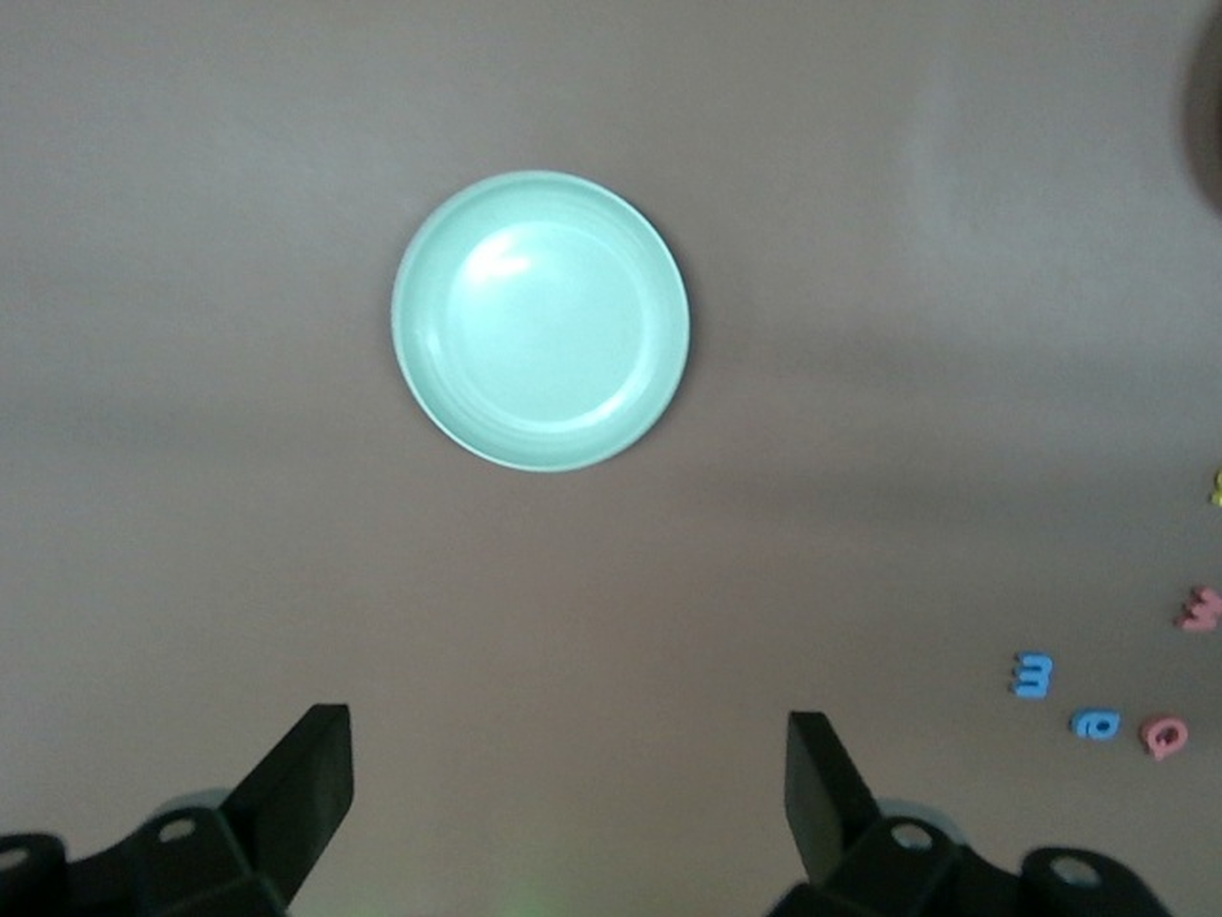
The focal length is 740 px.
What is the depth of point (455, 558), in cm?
57.3
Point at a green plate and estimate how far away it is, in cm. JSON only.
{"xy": [543, 319], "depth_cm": 52.2}
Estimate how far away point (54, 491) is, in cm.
56.1
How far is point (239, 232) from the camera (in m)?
0.511
